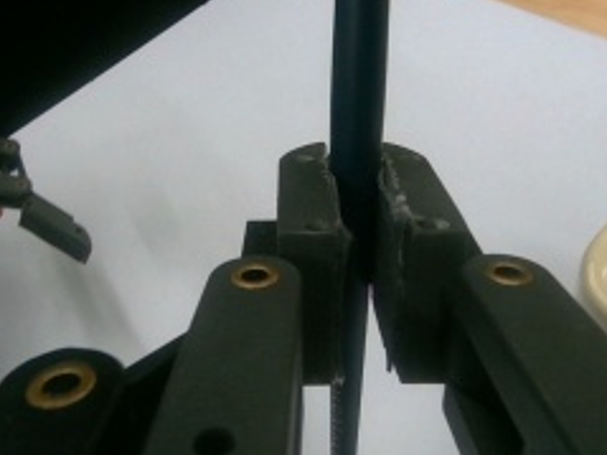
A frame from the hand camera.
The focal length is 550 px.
Input: Find a slim dark stick. Give the pixel, then the depth in millimetres.
Output: <359, 69>, 93 millimetres
Input: Find the distance between the spot at pixel <90, 278> and the camera. Use millimetres.
Output: 349
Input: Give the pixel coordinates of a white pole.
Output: Not in this picture.
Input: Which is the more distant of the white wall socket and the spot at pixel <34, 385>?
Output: Not in frame.
